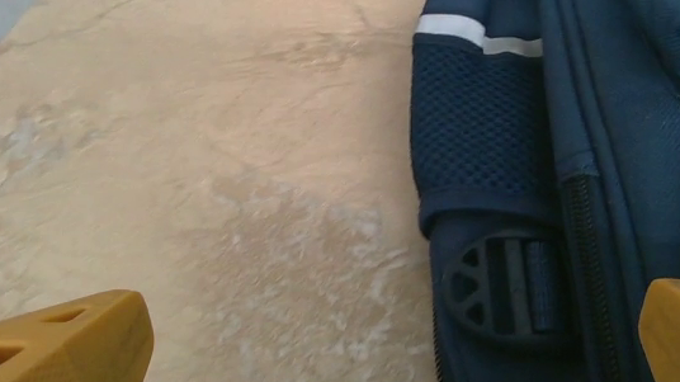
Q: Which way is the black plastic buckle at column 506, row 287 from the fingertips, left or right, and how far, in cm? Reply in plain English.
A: The lateral move that lines the hand up with the black plastic buckle at column 506, row 287 is 3.2 cm right.
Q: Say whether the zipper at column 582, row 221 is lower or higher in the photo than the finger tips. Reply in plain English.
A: The zipper at column 582, row 221 is higher in the photo.
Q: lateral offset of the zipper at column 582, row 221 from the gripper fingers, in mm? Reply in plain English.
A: The left/right gap between the gripper fingers and the zipper at column 582, row 221 measures 50 mm right.
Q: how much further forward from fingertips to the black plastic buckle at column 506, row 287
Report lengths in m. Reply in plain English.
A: Along the tool axis, the black plastic buckle at column 506, row 287 sits beyond the tool tip by 0.035 m.
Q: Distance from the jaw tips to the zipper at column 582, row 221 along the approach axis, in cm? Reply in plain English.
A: The axial distance from the jaws to the zipper at column 582, row 221 is 3.6 cm.
